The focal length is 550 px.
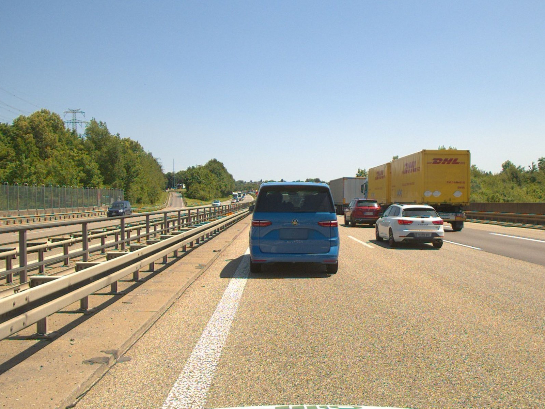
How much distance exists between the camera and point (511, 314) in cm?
743

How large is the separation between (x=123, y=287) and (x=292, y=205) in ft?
12.5

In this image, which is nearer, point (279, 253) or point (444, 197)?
point (279, 253)

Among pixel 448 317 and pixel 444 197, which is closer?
pixel 448 317

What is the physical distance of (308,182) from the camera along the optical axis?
11012mm

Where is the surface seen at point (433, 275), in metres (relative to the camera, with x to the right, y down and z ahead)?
(3.32, 1.39, 11.24)

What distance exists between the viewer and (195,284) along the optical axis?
10.0m

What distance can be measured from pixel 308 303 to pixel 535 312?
3.20 meters

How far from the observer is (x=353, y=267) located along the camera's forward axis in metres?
12.5

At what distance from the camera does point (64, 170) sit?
247 ft

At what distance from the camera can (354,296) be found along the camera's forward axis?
877 centimetres

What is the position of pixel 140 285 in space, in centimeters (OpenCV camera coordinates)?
(-221, 129, 930)

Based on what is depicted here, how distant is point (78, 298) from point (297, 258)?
5.61m

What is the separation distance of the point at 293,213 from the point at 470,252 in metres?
7.97

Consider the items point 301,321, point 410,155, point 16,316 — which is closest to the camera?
point 16,316

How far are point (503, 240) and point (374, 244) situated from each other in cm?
636

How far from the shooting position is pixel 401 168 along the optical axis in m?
33.1

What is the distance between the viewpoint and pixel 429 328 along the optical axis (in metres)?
6.58

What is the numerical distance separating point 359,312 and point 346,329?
940 millimetres

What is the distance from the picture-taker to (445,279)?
10.6 metres

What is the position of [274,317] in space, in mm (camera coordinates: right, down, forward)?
(32, 1407, 7206)

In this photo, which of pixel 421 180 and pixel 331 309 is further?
pixel 421 180

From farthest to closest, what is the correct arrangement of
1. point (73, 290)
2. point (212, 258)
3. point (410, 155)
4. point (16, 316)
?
point (410, 155)
point (212, 258)
point (73, 290)
point (16, 316)
